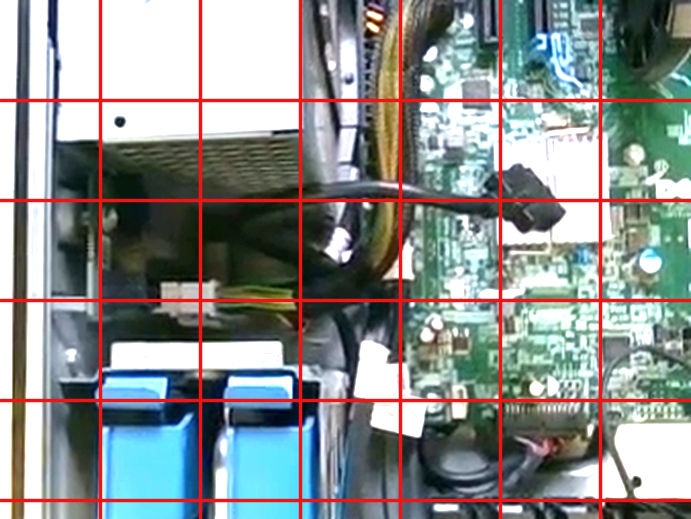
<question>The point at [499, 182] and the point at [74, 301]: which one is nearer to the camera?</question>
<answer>The point at [74, 301] is the nearer one.</answer>
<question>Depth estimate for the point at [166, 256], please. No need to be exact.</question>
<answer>I'd say 259 mm.</answer>
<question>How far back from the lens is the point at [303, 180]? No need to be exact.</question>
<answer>I'd say 246 mm.</answer>
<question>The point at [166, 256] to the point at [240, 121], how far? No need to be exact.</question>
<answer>That's roughly 80 mm.</answer>
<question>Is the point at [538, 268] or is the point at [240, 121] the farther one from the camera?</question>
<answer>That's the point at [538, 268].</answer>
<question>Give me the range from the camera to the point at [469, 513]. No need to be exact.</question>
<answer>The camera is 255 mm from the point at [469, 513].</answer>
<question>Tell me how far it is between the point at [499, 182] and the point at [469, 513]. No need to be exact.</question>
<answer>106 mm</answer>
